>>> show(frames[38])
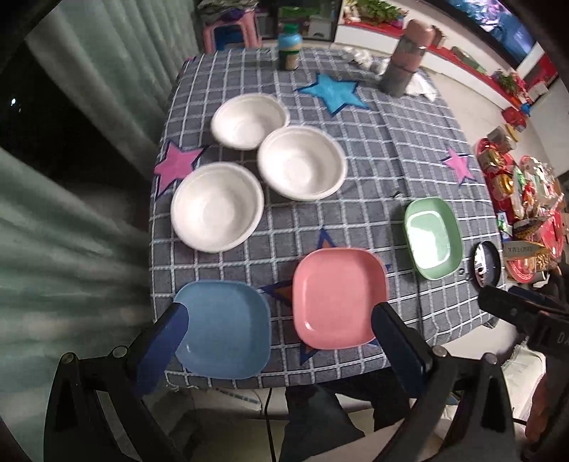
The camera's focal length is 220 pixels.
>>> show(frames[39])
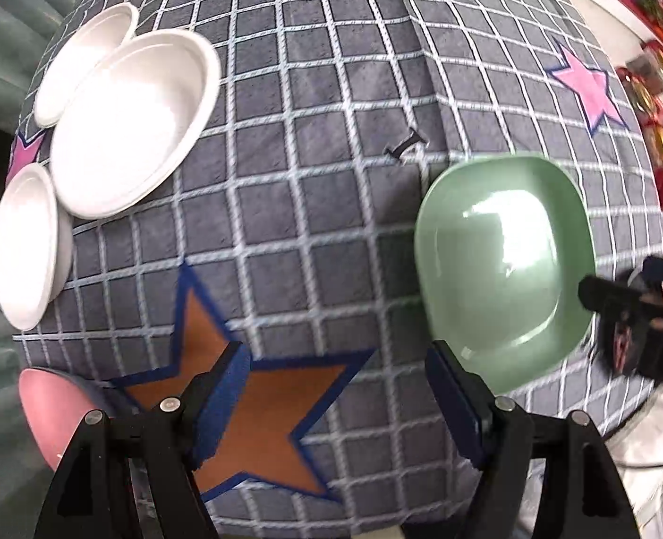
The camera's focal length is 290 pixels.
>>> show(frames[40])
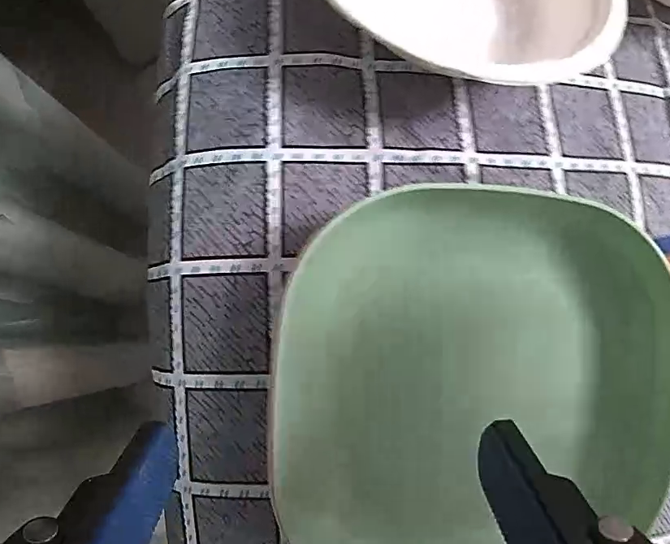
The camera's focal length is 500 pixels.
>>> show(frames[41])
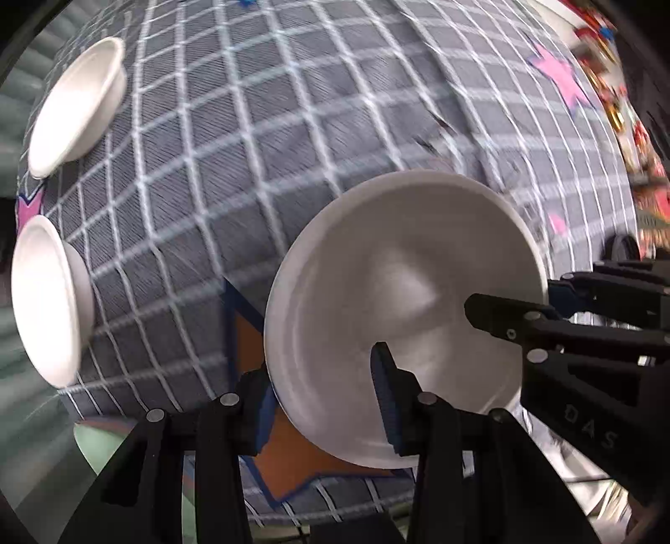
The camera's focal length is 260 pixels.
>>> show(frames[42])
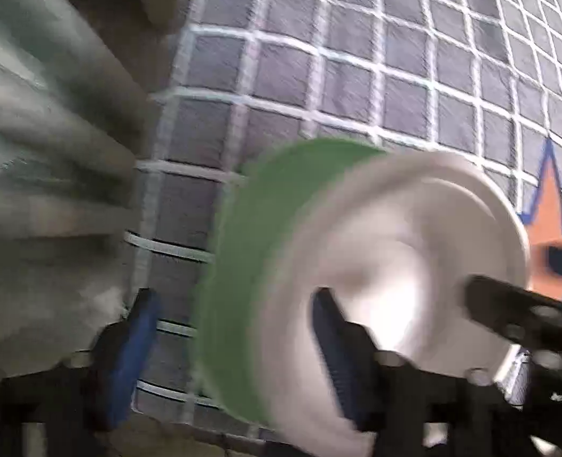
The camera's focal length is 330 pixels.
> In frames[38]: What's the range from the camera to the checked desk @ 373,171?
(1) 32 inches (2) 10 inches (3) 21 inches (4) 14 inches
(4)
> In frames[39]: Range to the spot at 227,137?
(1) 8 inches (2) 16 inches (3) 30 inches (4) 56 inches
(1)
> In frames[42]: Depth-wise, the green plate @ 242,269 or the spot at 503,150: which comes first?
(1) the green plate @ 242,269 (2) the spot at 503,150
(1)
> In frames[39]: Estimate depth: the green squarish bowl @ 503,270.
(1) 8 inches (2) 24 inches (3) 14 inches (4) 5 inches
(1)
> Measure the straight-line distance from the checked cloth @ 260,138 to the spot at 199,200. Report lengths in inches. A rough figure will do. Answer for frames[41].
3 inches
